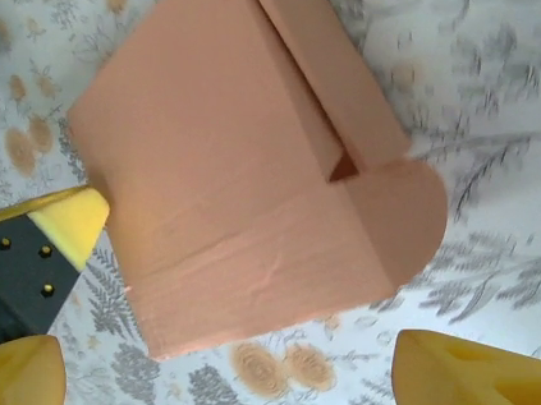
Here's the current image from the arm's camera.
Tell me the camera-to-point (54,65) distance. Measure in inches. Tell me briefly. Point (54,65) sits about 12.6 in away.
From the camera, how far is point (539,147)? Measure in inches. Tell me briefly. The camera is 7.3 in from point (539,147).
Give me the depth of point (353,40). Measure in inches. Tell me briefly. Roughly 8.1 in from the viewpoint.
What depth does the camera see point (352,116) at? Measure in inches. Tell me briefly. It's roughly 7.0 in from the lens.
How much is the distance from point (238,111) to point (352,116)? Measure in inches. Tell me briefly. Best guess: 1.6 in.
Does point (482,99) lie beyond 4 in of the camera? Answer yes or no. yes
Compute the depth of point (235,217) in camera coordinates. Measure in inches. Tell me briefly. Somewhere near 7.6 in.
